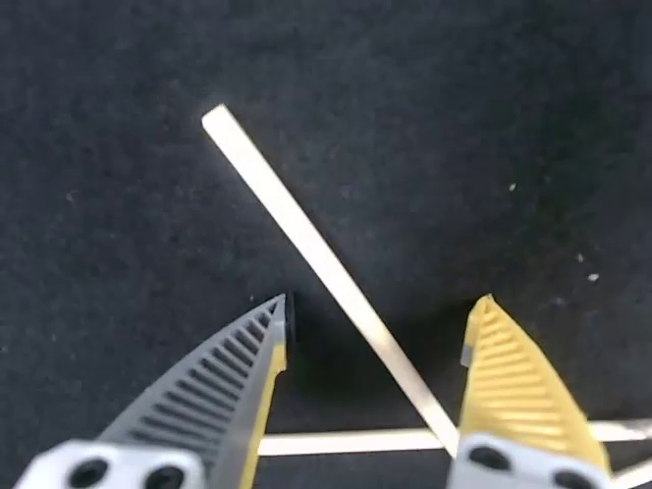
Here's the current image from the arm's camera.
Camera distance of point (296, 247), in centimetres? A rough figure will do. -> I'd estimate 11 cm.
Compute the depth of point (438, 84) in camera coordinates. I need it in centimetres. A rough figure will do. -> Maybe 9 cm.
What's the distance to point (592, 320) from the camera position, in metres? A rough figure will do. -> Around 0.12 m.
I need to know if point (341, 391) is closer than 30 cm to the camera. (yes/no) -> yes
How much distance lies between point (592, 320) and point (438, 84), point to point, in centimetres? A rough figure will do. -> Best guess: 8 cm.
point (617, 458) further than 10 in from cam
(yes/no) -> no
